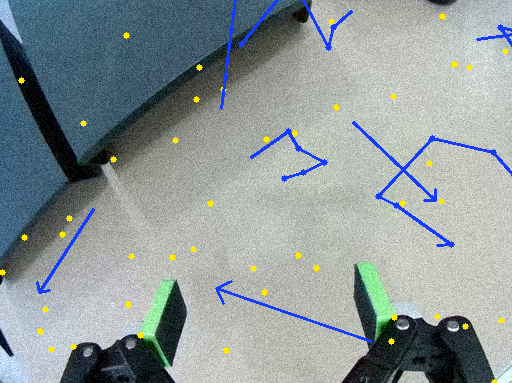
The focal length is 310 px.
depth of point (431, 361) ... 8.3 centimetres
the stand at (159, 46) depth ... 20.0 centimetres
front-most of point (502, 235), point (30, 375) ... Point (502, 235)
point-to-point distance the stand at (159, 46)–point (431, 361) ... 23.6 centimetres
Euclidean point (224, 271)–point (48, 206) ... 15.7 centimetres
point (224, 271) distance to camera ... 24.9 centimetres
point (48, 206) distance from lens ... 22.0 centimetres
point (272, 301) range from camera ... 24.0 centimetres
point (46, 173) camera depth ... 21.0 centimetres
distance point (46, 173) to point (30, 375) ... 28.9 centimetres
